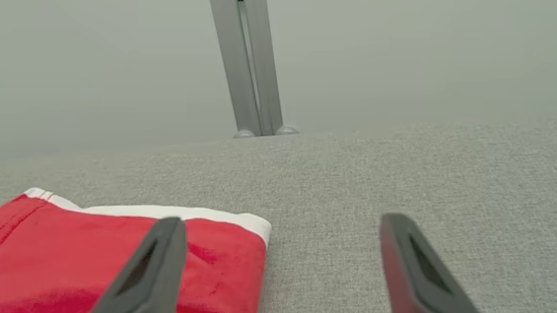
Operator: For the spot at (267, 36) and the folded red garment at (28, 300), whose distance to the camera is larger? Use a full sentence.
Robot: As for the spot at (267, 36) and the folded red garment at (28, 300), the farther away is the spot at (267, 36).
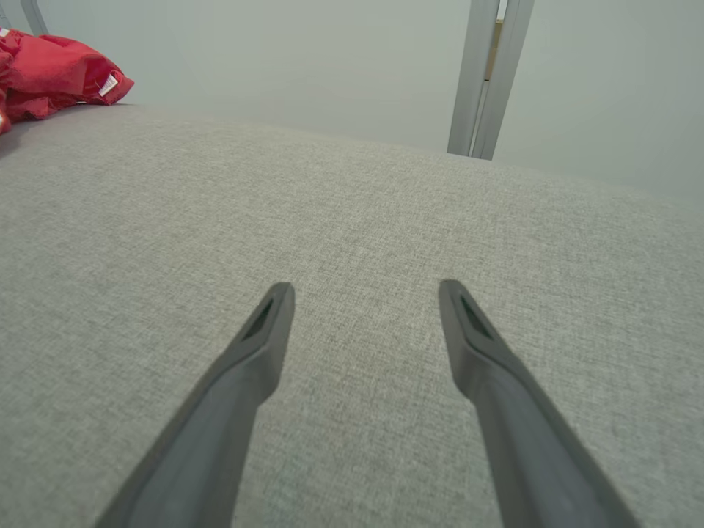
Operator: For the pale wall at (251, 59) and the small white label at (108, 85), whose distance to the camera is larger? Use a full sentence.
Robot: As for the pale wall at (251, 59) and the small white label at (108, 85), the farther away is the pale wall.
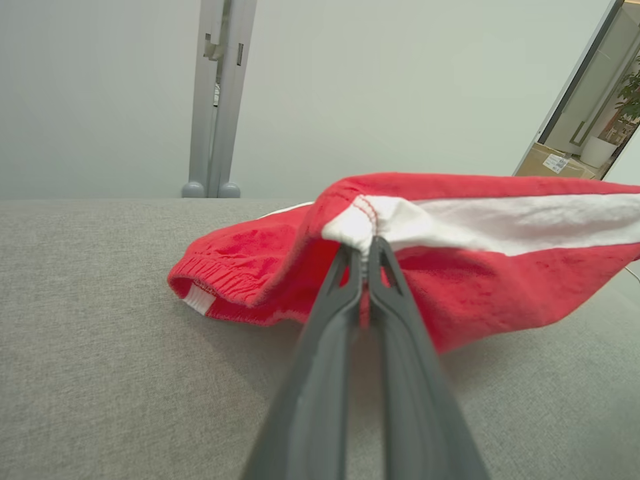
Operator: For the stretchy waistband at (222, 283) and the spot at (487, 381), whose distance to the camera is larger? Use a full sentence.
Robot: As for the stretchy waistband at (222, 283) and the spot at (487, 381), the farther away is the spot at (487, 381).
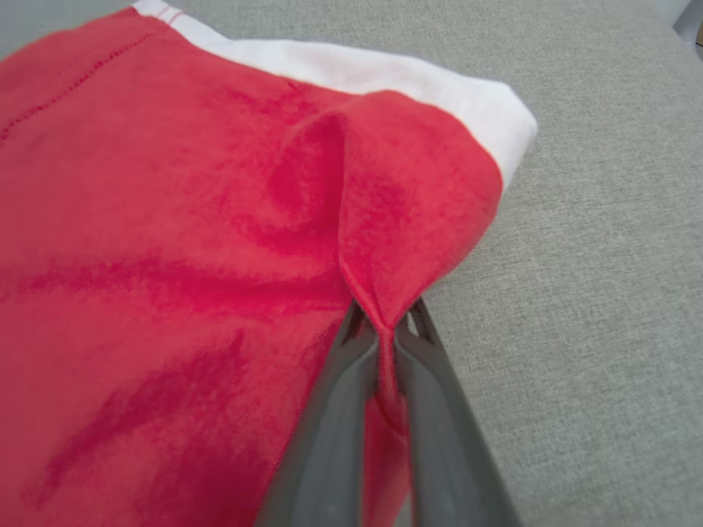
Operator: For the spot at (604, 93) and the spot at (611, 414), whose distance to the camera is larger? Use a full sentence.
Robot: As for the spot at (604, 93) and the spot at (611, 414), the farther away is the spot at (604, 93).
